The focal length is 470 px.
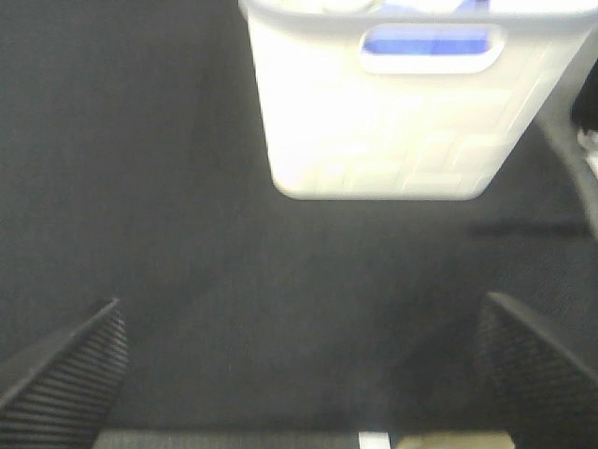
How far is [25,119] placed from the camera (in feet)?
1.712

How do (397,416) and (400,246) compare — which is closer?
(397,416)

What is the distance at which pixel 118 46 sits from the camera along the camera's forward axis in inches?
23.87

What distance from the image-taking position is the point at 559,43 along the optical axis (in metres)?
0.294

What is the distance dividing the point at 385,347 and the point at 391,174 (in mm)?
151

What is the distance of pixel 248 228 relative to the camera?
1.423ft

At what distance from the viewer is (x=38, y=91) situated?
551 millimetres

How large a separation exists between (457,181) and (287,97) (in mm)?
189

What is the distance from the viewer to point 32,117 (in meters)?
0.524

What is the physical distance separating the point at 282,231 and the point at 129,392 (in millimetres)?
180

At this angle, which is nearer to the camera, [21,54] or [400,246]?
[400,246]

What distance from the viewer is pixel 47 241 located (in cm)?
42.4

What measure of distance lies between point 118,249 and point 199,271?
78 millimetres

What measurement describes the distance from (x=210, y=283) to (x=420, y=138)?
0.694 feet

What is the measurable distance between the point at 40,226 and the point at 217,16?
0.377 metres

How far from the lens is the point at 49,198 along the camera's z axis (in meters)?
0.454

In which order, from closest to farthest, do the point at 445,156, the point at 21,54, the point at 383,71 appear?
1. the point at 383,71
2. the point at 445,156
3. the point at 21,54

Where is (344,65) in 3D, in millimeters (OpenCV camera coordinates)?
(30, -94, 310)

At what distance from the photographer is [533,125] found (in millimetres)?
517

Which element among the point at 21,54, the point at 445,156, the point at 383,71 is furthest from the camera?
the point at 21,54

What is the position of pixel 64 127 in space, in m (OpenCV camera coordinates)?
(-0.255, -0.088, 0.513)

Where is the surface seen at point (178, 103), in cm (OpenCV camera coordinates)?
(-13.8, -12.1, 54.0)
